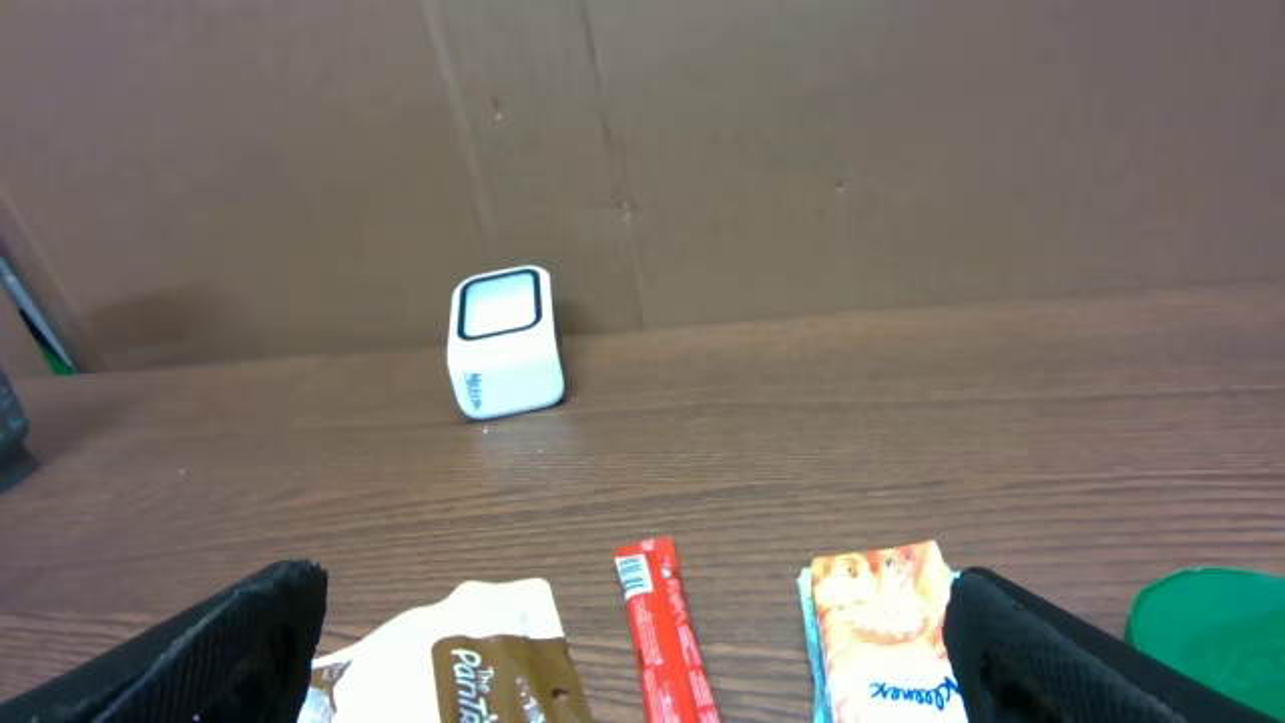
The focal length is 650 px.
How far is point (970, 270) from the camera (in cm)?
55.6
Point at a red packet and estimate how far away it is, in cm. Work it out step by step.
Position in the image: (671, 665)
Opposite edges: (633, 640), (692, 628)
Apparent span = sqrt((692 - 633)^2 + (640 - 628)^2) = 60 px
True span: about 2.8 cm
Distance from the camera = focal length * true span / apparent span = 650 * 2.8 / 60 = 30.3 cm
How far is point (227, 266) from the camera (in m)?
0.738
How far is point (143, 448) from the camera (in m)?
0.605
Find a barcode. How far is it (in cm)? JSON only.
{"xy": [631, 565], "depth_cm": 34.2}
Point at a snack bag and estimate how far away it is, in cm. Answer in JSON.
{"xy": [466, 661], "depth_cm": 28.5}
